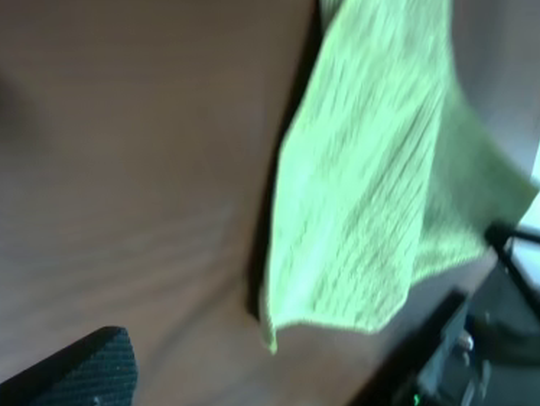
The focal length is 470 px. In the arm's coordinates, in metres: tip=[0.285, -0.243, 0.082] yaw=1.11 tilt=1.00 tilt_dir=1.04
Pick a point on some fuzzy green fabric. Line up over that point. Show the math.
Fuzzy green fabric: at (399, 181)
Where the gripper would land: (71, 207)
Offset right in the picture ≈ 0.156 m
Offset up in the picture ≈ -0.053 m (measured in the arm's xy plane; from this camera angle, the point appears above the landing spot)
Picture right, in the arm's axes = (cos(yaw), sin(yaw)) = (cos(1.11), sin(1.11)) = (0.445, 0.896)
Picture up, in the arm's axes = (-sin(yaw), cos(yaw)) = (-0.896, 0.445)
Move = offset right × picture right + offset up × picture up = 0.156 × (0.445, 0.896) + (-0.053) × (-0.896, 0.445) = (0.117, 0.116) m
Target = tip + move = (0.285, -0.243) + (0.117, 0.116) = (0.402, -0.127) m
Distance to move = √(0.117² + 0.116²) = 0.165 m
Lined up before the move (within 0.02 m)? 0.165 ≥ 0.02, so no
